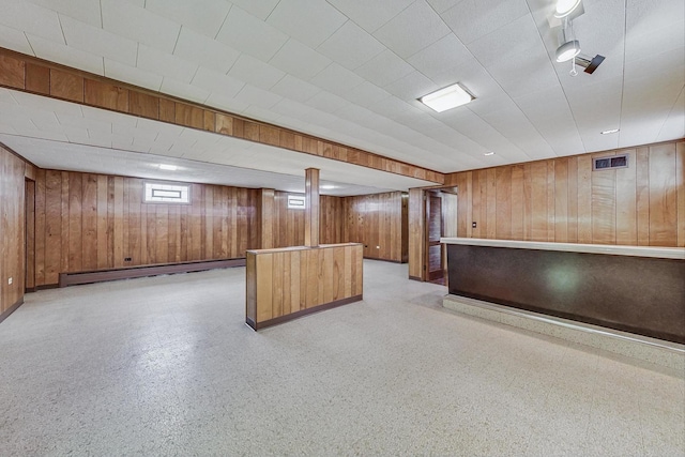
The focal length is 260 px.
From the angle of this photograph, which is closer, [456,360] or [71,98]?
[71,98]

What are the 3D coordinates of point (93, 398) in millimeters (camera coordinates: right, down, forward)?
(-1896, 1297, 2008)

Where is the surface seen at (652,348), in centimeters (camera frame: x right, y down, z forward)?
(304, 117, 258)

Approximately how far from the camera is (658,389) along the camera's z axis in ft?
7.04

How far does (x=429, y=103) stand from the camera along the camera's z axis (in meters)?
2.35

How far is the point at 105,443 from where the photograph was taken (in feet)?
5.24

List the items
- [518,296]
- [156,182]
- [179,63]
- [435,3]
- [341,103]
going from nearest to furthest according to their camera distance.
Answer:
[435,3] → [179,63] → [341,103] → [518,296] → [156,182]

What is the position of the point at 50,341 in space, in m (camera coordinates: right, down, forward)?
(-3.25, 1.26, 2.93)

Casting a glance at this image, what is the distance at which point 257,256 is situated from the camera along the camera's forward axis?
3340mm

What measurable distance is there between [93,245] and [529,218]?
28.8 ft

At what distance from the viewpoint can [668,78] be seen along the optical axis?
6.46ft

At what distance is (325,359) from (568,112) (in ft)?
11.2

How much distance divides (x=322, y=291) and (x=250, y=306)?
109cm

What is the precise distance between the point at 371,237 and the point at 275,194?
370 centimetres

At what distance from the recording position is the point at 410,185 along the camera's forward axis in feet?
20.2

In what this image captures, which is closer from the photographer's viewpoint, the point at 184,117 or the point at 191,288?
the point at 184,117

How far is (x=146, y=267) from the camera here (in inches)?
251

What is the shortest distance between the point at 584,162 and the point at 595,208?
0.73 metres

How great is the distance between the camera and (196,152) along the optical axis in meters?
3.47

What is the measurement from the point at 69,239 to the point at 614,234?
32.1ft

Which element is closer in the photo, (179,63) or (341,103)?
(179,63)

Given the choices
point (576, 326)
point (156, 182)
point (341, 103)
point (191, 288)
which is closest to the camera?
point (341, 103)

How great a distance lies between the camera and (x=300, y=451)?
1557 millimetres
